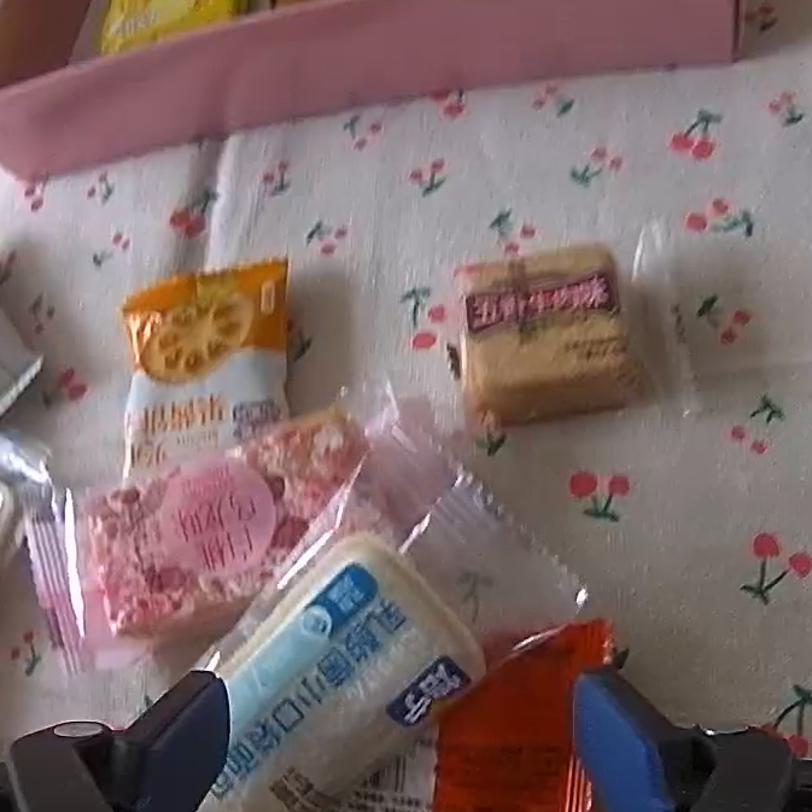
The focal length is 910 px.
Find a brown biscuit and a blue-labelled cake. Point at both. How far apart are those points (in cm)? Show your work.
Brown biscuit: pixel (549, 339), depth ≈ 19.4 cm
Blue-labelled cake: pixel (332, 701), depth ≈ 17.0 cm
Gap in the image plane ≈ 8.6 cm
Depth gap = 19.4 - 17.0 = 2.4 cm
Distance = √(gap in the image plane² + depth gap²) = √(8.6² + 2.4²) = 8.9 cm
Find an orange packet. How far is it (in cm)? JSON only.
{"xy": [525, 749], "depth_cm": 17.0}
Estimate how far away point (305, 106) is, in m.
0.26
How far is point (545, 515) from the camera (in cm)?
20.1
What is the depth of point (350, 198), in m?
0.25
